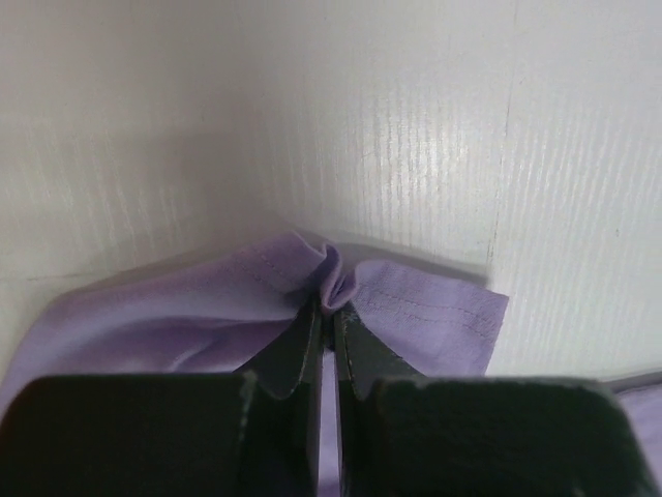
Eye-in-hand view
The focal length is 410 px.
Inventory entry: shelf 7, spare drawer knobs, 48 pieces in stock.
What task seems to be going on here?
Picking up or moving a cloth
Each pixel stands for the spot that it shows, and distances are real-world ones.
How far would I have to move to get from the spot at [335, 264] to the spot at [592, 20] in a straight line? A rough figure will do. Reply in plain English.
Best guess: 11 cm.
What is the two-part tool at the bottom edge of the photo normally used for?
It is used for gripping and holding things.
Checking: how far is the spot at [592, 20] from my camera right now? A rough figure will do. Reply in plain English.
I'd estimate 12 cm.
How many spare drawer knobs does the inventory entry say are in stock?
The entry says 48 pieces are in stock.
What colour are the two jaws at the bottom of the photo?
Black
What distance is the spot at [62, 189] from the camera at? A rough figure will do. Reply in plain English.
12 cm.
